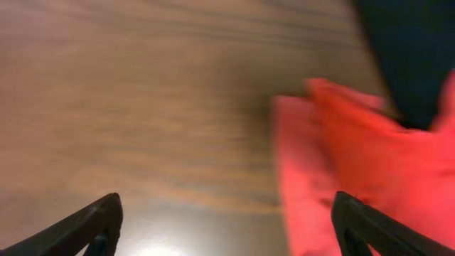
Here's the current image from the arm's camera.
Prompt: Which side would I find the red cloth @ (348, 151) on relative to my fingers, left or right?
A. right
B. left
Response: A.

Prompt: Estimate how much forward motion is left before the fingertips draw even with the black garment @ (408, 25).
A. 41.7 cm
B. 9.7 cm
C. 20.1 cm
Response: C.

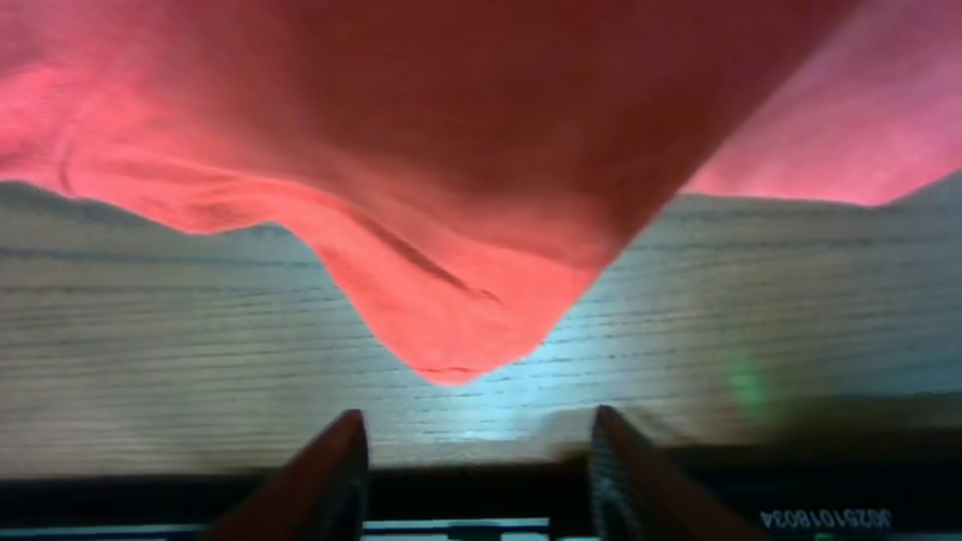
Prompt: Estimate how much forward motion is left before the fingertips draw even with the red cloth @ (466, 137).
A. 4.4 cm
B. 8.5 cm
C. 16.3 cm
D. 31.3 cm
Response: A.

